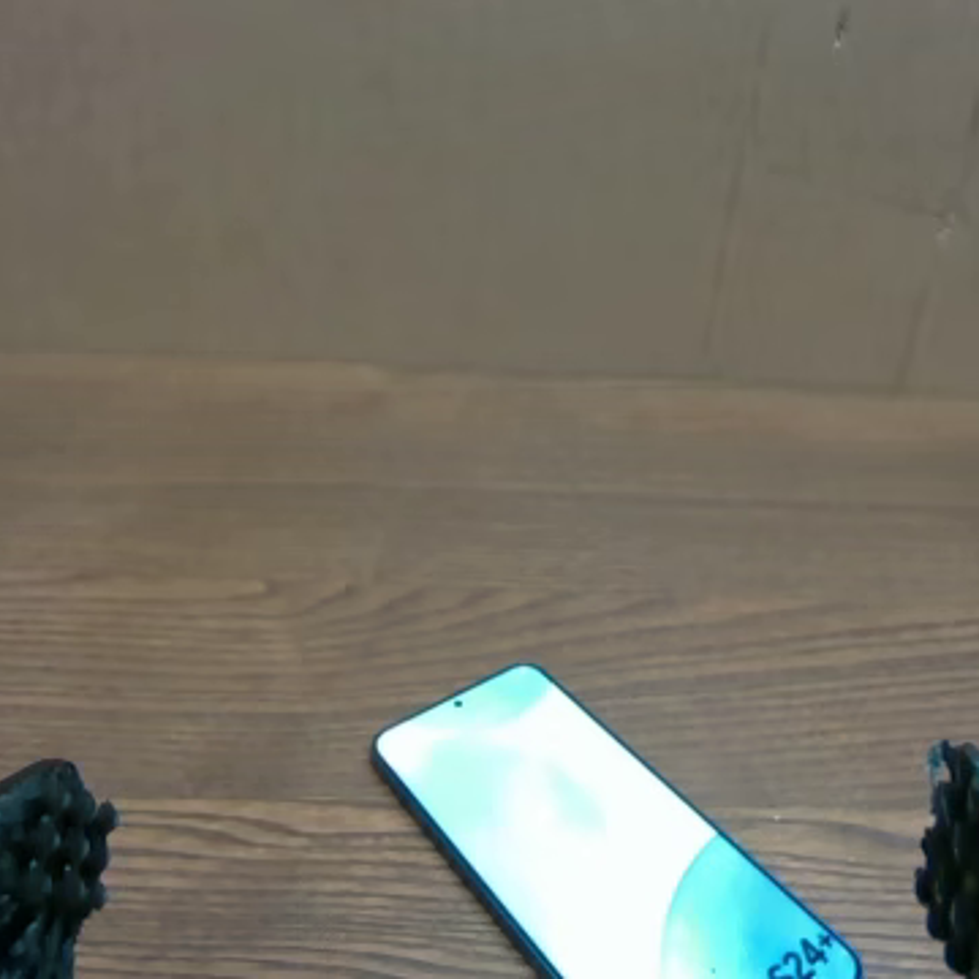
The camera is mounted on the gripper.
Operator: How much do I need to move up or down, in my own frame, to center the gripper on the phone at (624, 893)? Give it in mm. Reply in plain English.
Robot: Move 152 mm down.
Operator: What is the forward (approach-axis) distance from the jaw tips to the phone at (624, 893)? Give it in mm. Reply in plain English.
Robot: Around 114 mm to go.
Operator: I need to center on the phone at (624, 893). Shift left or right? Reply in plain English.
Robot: Confirmed: right.
